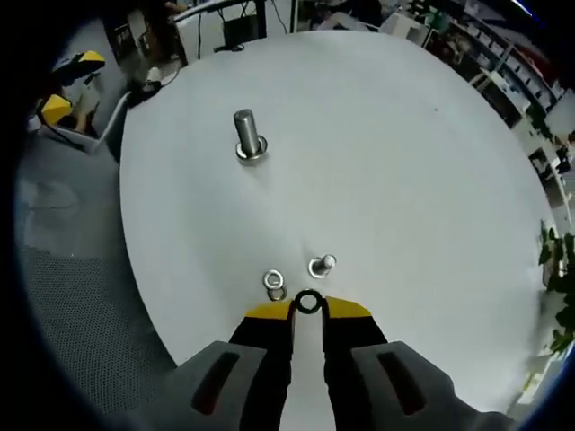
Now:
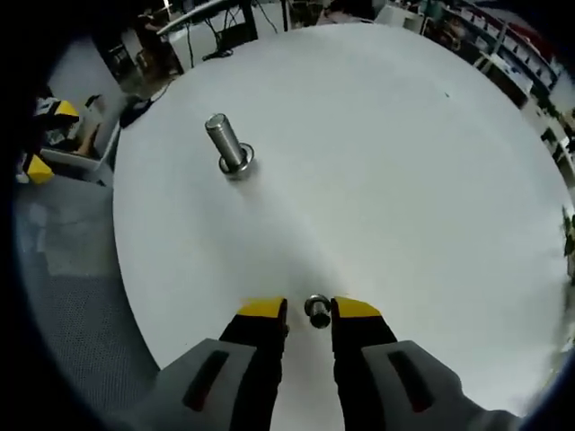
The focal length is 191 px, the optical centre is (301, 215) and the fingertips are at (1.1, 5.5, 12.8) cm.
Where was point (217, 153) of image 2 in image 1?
[237, 141]
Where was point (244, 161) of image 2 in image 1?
[259, 151]
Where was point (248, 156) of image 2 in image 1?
[262, 147]
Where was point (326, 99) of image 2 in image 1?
[329, 104]
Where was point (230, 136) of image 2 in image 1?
[252, 129]
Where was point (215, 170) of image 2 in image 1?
[229, 156]
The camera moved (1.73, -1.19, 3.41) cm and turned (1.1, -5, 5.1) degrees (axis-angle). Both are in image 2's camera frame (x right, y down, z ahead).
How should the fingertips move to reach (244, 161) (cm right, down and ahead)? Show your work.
Same point in image 1: (259, 151)
Lens distortion: small
With the camera's turn undone = (259, 151) rotated by (-1.1, 5, -5.1) degrees = (271, 159)
Shift in x = 271 - 244 = 27 px
Pixels from centre = 271 - 301 = -30 px
Depth = (focal length × move right - pixels from centre × move ahead) / shift = (191 × 1.73 - (-30) × 3.41) / 27 = (330.43 - (-102.3)) / 27 = 432.73 / 27 = 16.0 cm
Right of the camera ≈ -5.1 cm
Down from the camera ≈ -4.8 cm
Offset = (right, down, depth) - fingertips = (-5.1, -4.8, 16.0) - (1.1, 5.5, 12.8) = (-6.2, -10.3, 3.2) cm
Between the fingers? no
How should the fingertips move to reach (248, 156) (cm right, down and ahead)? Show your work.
Same point in image 1: (262, 147)
Lens distortion: small
With the camera's turn undone = (262, 147) rotated by (-1.1, 5, -5.1) degrees = (274, 155)
Shift in x = 274 - 248 = 26 px
Pixels from centre = 274 - 301 = -27 px
Depth = (focal length × move right - pixels from centre × move ahead) / shift = (191 × 1.73 - (-27) × 3.41) / 26 = (330.43 - (-92.07)) / 26 = 422.5 / 26 = 16.2 cm
Right of the camera ≈ -4.8 cm
Down from the camera ≈ -5.3 cm
Offset = (right, down, depth) - fingertips = (-4.8, -5.3, 16.2) - (1.1, 5.5, 12.8) = (-5.9, -10.8, 3.4) cm
Between the fingers? no
